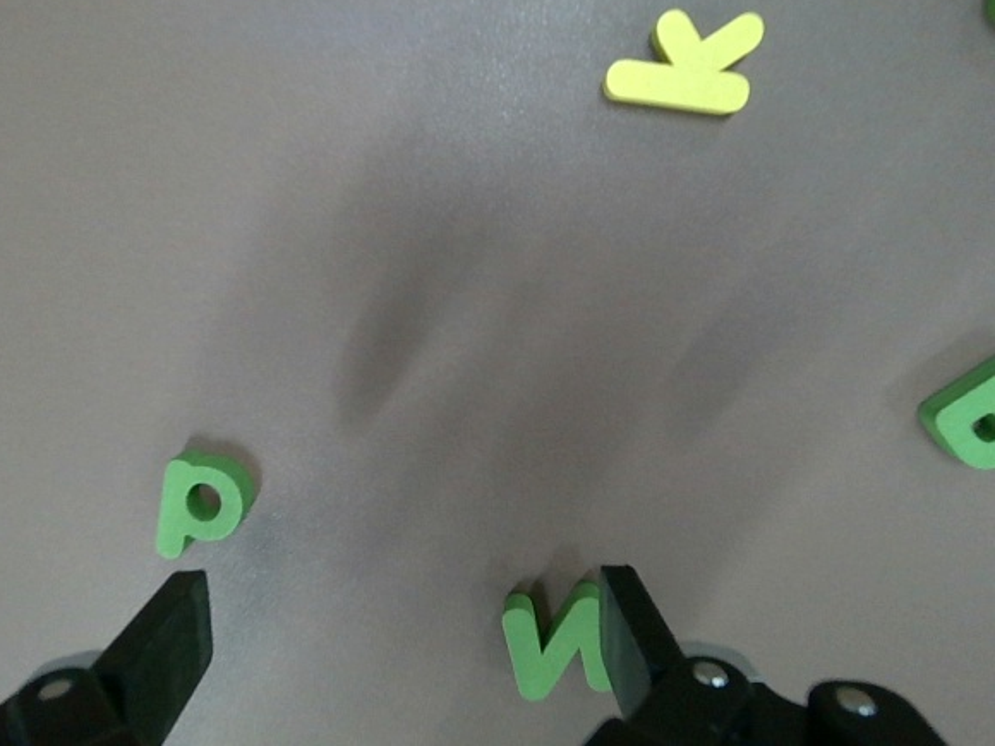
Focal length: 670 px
Someone meant to say 'the left one' of the green P-shaped letter at 189,515 and the small green letter at 539,664, as the camera sees them, but said 'the right one' by mistake. Which did they intend, the small green letter at 539,664 or the green P-shaped letter at 189,515?
[1] the small green letter
[2] the green P-shaped letter
Answer: [2] the green P-shaped letter
If the arm swaps the places of the green P-shaped letter at 189,515 and the small green letter at 539,664, which way does the small green letter at 539,664 travel in the image, right or left?
[1] left
[2] right
Answer: [1] left
Printing this photo line by line beginning at the top, would the small green letter at 539,664 start printing later than the green P-shaped letter at 189,515?
[1] no
[2] yes
Answer: [2] yes
